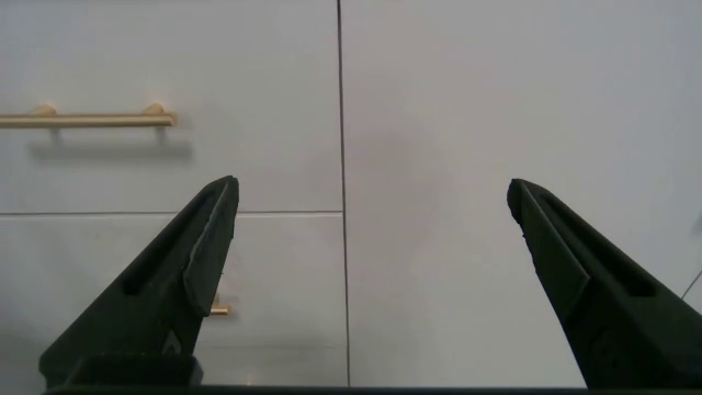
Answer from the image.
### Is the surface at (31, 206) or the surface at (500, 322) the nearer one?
surface at (31, 206)

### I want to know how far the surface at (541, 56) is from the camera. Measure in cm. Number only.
26.8

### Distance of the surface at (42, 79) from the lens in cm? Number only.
27.3

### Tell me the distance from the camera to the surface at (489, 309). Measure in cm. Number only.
45.6

